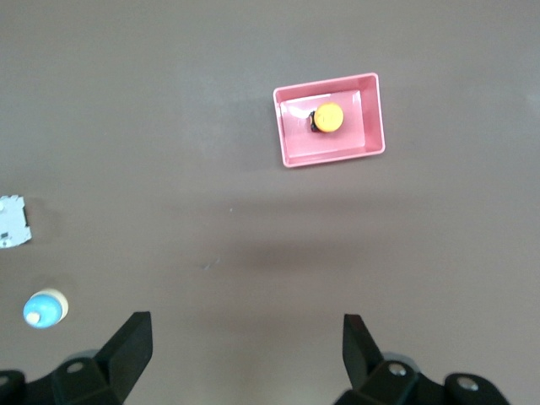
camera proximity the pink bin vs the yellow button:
the yellow button
